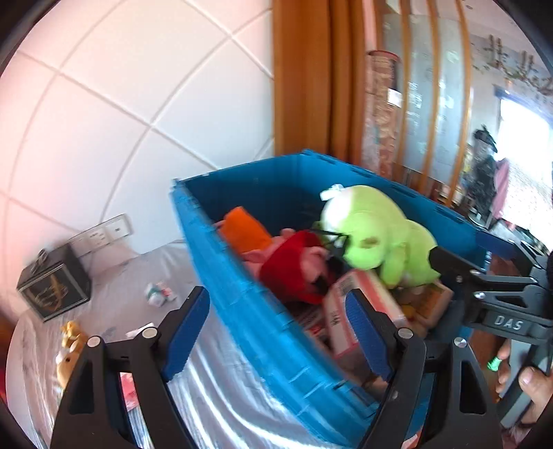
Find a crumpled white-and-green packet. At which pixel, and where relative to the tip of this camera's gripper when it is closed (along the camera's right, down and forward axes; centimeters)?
[157,293], offset (-29.9, 12.4, 33.9)

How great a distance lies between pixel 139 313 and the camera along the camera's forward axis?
0.45 meters

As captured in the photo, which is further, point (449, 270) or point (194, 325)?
point (449, 270)

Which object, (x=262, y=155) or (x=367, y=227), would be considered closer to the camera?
(x=367, y=227)

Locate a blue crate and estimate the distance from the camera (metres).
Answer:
[262, 331], 0.173 metres

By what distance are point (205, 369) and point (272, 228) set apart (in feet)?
1.43

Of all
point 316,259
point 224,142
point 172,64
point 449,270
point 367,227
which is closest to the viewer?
point 449,270

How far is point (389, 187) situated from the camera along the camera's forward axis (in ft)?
1.37

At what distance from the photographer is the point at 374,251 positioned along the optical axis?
0.21 m

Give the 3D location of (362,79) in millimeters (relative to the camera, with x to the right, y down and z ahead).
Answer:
(352, -605, 636)

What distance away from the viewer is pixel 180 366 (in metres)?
0.07

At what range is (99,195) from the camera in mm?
477

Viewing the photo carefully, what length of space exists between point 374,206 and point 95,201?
71.0 centimetres

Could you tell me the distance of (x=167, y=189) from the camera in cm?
61.2

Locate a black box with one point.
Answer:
(52, 286)

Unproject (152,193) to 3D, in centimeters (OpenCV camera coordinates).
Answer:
(-38.4, -12.1, 58.8)

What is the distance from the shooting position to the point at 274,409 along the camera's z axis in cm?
28.9

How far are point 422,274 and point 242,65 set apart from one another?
2.522 feet

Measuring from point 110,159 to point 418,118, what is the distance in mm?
1375

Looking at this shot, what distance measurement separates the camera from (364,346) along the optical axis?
8.4 cm
